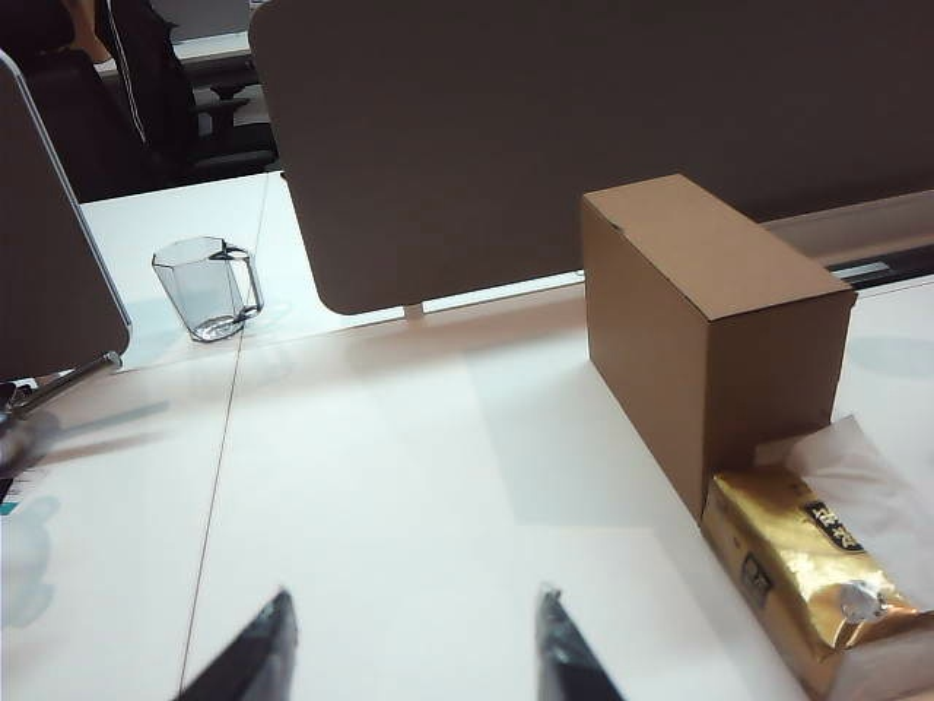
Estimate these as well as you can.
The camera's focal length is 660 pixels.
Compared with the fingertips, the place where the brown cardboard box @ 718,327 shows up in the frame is higher.
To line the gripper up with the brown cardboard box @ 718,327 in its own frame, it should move 14.6 cm right and 9.6 cm down.
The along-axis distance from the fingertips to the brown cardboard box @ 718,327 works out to 28.2 cm.
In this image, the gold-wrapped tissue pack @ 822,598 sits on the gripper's right.
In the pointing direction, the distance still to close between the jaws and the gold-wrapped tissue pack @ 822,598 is 18.2 cm.
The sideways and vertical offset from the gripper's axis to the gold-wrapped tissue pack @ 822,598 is 18.9 cm right and 20.5 cm down.
